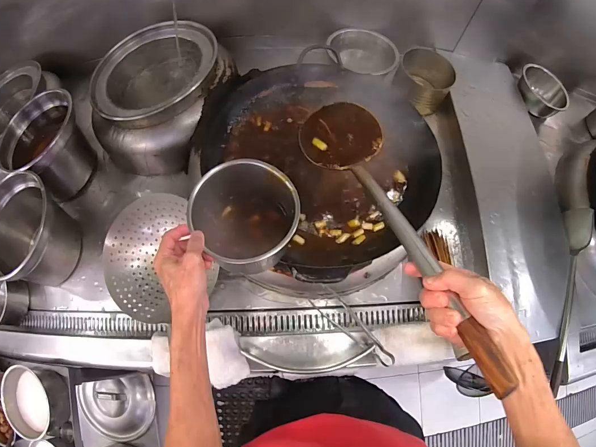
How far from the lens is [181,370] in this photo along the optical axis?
1.197ft

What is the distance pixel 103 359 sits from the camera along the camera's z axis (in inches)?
24.28

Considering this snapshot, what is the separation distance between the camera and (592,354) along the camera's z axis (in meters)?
0.61

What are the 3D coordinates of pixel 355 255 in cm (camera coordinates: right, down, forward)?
(10.2, 5.8, 61.2)

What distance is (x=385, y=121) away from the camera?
669 mm

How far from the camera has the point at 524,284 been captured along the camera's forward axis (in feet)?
2.21

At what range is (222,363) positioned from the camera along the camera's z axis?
54.4 centimetres

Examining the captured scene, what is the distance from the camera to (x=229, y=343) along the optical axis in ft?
1.85

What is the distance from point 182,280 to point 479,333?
1.085 feet

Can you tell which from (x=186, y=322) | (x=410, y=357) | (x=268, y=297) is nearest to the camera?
(x=186, y=322)

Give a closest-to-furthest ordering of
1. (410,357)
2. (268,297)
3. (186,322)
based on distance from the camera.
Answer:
(186,322)
(410,357)
(268,297)

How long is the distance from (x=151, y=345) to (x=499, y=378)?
0.59 m

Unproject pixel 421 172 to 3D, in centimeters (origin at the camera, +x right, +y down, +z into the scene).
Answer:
(23.1, -10.1, 62.6)

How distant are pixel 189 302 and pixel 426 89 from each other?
2.607 ft

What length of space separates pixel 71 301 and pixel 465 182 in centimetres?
102.7

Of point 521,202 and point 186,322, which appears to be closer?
point 186,322

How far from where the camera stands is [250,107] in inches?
27.81

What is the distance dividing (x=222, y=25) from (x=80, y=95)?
470 mm

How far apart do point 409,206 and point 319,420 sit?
0.43 metres

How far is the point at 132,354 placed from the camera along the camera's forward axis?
23.85 inches

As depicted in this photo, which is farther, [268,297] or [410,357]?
[268,297]

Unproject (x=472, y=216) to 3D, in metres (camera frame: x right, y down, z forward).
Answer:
(0.431, -0.026, 0.788)
